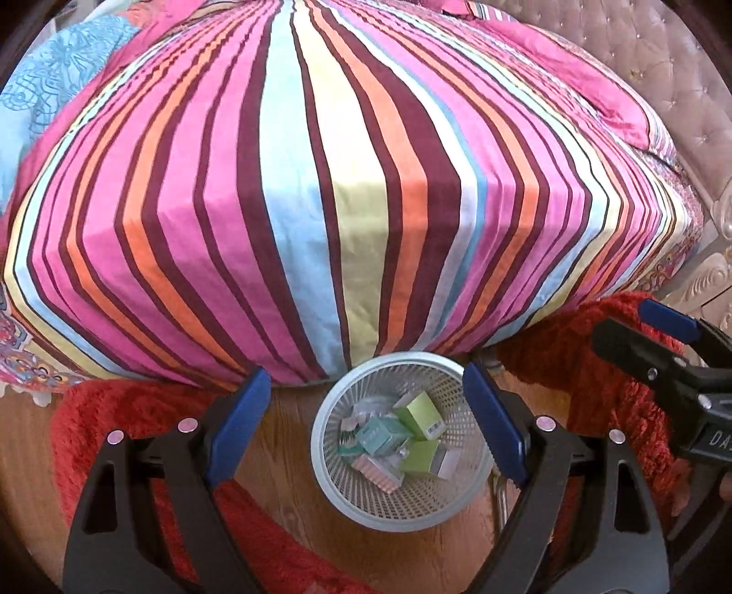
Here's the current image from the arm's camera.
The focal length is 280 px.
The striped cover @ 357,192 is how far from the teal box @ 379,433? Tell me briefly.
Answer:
Straight line: 13.9 inches.
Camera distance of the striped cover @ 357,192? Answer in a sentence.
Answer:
The depth is 5.8 inches.
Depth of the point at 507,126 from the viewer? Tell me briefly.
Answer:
Estimated at 7.2 inches.
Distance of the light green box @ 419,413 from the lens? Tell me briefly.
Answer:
Maybe 16.9 inches.
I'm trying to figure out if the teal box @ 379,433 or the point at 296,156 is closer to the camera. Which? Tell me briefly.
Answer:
the point at 296,156
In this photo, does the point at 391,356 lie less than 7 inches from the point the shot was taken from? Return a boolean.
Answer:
false
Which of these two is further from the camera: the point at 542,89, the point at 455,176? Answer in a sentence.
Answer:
The point at 542,89 sits farther back.
